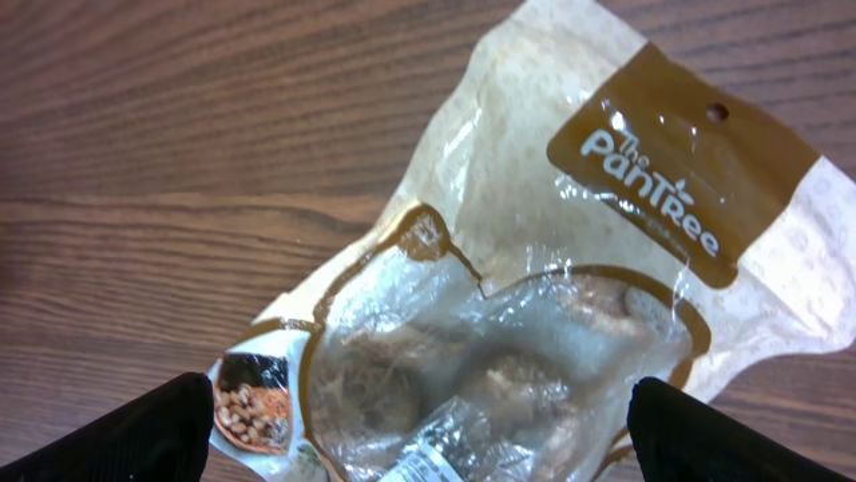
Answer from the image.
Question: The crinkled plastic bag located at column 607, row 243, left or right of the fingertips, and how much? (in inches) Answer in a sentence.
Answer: To line the gripper up with the crinkled plastic bag located at column 607, row 243, it needs to move 2.4 in to the right.

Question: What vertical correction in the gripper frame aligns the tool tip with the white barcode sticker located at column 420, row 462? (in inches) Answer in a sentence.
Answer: The TCP, moving up or down in the gripper's own frame to center on the white barcode sticker located at column 420, row 462, needs to go 2.5 in down.

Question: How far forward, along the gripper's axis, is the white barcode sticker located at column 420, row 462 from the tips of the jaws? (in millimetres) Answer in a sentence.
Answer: Depth-wise, along the approach, the white barcode sticker located at column 420, row 462 lies in front of the fingers by 33 mm.

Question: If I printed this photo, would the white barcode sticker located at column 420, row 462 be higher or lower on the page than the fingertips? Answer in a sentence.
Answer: The white barcode sticker located at column 420, row 462 is lower in the photo.

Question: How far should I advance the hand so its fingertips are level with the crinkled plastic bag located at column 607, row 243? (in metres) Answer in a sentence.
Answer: The gripper's remaining advance to be level with the crinkled plastic bag located at column 607, row 243 is 0.057 m.

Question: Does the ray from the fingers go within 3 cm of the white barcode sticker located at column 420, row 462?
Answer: nope

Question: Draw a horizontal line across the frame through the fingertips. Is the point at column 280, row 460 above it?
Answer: Nope.

